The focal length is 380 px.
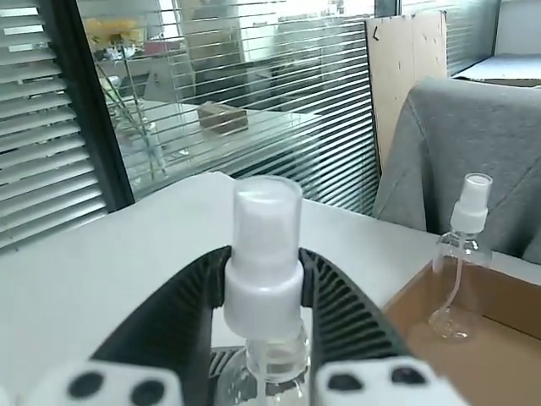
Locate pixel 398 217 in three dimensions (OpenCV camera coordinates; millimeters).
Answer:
(159, 19, 507)

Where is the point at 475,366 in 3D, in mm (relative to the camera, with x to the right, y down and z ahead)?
(157, 130, 305)

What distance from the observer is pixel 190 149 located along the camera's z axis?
0.741 m

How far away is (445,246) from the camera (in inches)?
11.91

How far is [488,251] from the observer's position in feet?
0.990

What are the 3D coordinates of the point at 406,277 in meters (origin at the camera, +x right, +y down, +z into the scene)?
(0.139, 0.081, 0.416)

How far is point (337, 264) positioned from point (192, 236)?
0.717 ft

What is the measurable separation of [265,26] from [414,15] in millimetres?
411

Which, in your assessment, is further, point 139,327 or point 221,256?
point 221,256

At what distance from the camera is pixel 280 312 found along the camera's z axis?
0.402 feet

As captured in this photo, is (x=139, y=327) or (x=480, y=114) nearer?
(x=139, y=327)

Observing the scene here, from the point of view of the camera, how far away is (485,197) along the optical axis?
0.880 feet

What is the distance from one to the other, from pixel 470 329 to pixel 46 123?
1.943 feet

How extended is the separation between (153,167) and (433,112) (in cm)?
48.3

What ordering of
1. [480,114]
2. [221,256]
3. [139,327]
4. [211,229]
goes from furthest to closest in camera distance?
[211,229]
[480,114]
[221,256]
[139,327]

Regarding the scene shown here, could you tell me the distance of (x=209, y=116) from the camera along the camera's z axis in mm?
755

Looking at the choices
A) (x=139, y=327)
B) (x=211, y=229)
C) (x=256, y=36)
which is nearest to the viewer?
(x=139, y=327)

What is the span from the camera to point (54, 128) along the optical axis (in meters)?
0.560

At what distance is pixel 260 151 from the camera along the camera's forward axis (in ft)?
2.841

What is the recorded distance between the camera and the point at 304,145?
95.8 cm

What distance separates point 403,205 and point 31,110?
0.528 meters

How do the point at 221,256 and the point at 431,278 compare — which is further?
the point at 431,278

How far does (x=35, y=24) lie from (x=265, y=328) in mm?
584
